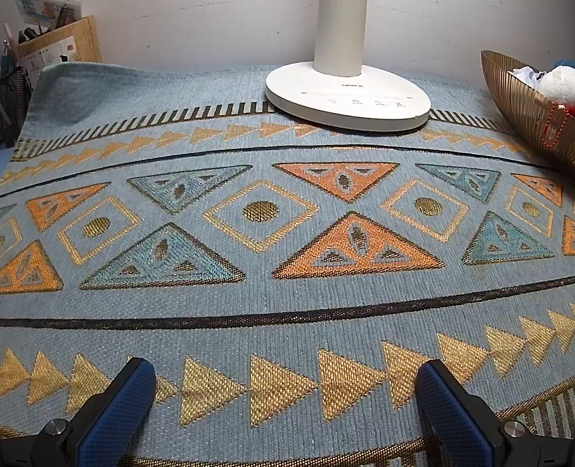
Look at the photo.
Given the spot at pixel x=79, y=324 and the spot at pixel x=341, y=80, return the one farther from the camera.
The spot at pixel x=341, y=80

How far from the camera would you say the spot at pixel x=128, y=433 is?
74 mm

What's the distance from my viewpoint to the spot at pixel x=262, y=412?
94 mm

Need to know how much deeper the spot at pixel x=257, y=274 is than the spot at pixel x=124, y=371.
49 mm

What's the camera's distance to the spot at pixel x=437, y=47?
307 mm

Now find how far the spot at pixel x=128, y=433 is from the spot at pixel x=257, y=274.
84 mm

